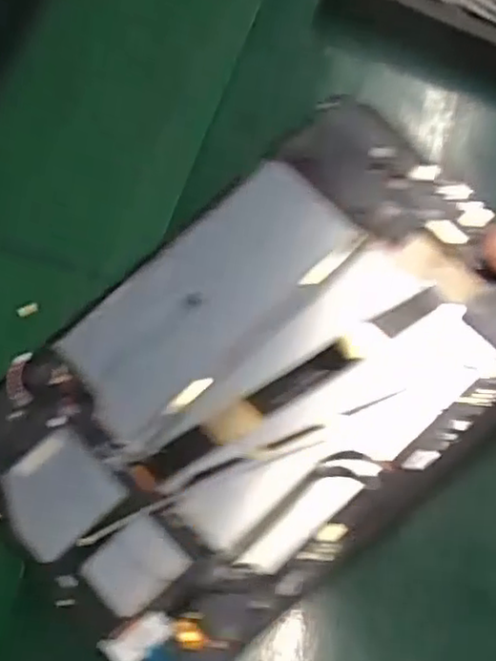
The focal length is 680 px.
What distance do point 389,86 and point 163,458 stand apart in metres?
0.25

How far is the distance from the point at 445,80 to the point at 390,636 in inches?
11.66

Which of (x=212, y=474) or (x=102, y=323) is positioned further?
(x=102, y=323)

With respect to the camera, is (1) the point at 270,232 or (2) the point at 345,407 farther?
(1) the point at 270,232

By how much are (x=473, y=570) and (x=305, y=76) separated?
0.28 meters

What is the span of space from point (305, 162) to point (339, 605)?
0.654 feet

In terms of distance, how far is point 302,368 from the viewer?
0.28m

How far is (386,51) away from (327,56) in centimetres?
3.3

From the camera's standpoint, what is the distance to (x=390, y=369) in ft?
0.92

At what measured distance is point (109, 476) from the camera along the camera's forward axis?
277mm

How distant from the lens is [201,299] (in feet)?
1.00

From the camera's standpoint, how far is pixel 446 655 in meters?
0.28

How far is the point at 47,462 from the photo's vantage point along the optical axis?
282 mm

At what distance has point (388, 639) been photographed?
0.922 feet

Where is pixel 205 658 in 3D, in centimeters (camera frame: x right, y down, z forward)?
(-1.6, 12.8, 24.9)

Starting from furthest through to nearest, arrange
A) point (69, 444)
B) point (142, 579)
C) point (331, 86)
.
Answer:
point (331, 86) > point (69, 444) > point (142, 579)

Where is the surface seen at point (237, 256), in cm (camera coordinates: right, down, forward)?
(-0.4, -3.1, 30.9)

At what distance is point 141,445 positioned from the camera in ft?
0.92

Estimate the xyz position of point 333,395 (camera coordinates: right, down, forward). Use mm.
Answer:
(36, 28, 279)

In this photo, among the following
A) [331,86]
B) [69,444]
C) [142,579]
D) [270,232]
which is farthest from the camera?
[331,86]

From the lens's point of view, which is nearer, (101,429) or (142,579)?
(142,579)

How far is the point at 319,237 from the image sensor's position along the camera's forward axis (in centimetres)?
30.7
